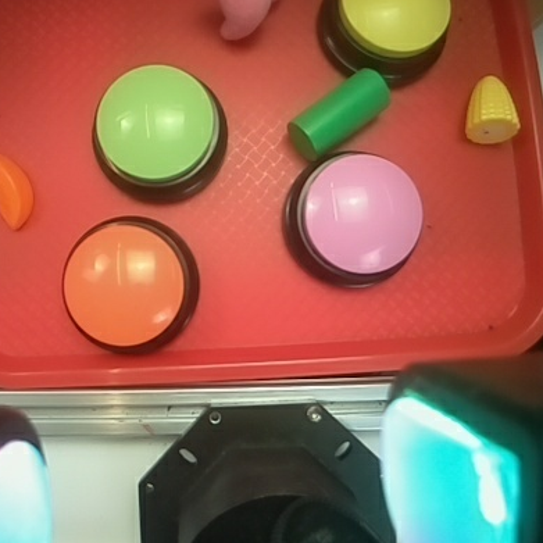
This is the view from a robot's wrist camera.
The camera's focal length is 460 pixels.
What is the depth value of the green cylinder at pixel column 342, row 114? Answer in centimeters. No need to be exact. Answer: roughly 28 centimeters
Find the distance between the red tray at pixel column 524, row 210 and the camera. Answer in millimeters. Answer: roughly 302 millimeters
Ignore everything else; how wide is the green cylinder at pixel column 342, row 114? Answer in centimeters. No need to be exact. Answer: roughly 3 centimeters
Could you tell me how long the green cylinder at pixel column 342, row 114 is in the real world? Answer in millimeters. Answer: roughly 67 millimeters
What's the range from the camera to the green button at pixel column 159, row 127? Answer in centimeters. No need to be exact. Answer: roughly 28 centimeters
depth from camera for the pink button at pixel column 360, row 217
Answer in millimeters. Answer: roughly 274 millimeters
